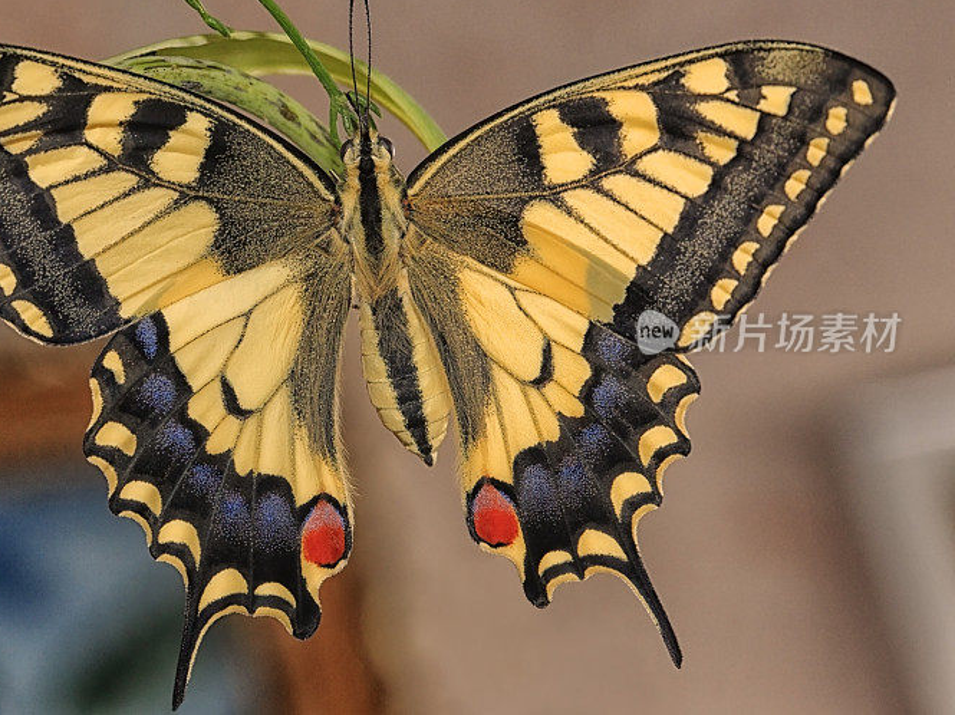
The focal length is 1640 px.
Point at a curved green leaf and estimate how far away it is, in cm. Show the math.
Pixel: (293, 63)
Endpoints: (118, 55), (440, 127)
Size in pixels = √((440 - 118)² + (127 - 55)²) = 330 px
Real size ≈ 2.4 cm
Distance from the camera = focal length · real size / size in pixels = 1640 · 2.4 / 330 = 11.9 cm
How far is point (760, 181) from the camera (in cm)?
11.8
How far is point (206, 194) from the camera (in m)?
0.124
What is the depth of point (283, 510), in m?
0.129
